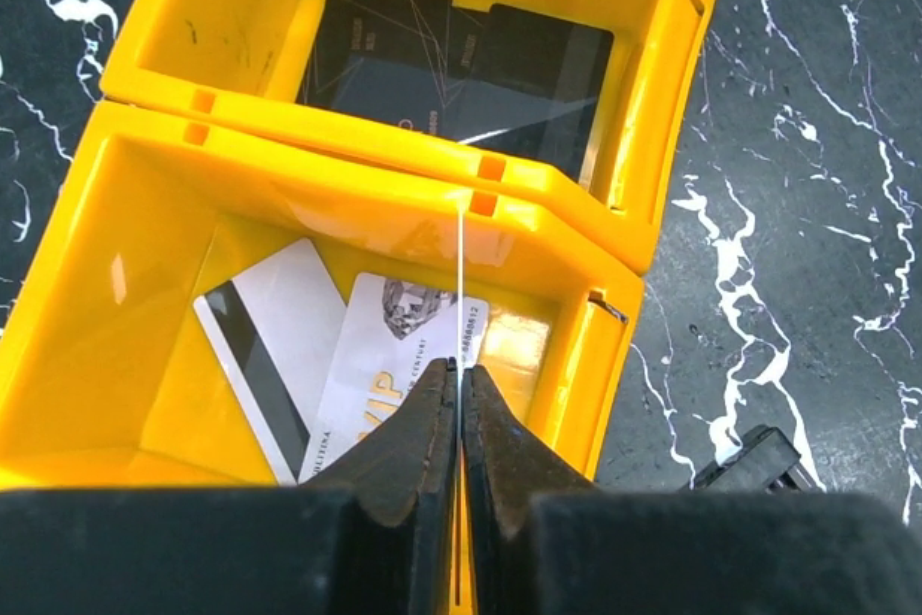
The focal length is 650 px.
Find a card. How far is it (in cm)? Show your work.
Pixel: (272, 314)
Edges: (235, 391), (336, 342)
Apparent size = sqrt((336 - 235)^2 + (391 - 342)^2) = 112 px
Actual size ≈ 4.4 cm
Depth = focal length * actual size / apparent size = 650 * 4.4 / 112 = 25.5 cm
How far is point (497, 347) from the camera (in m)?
0.248
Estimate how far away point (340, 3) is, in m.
0.277
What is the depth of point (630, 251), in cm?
21.1
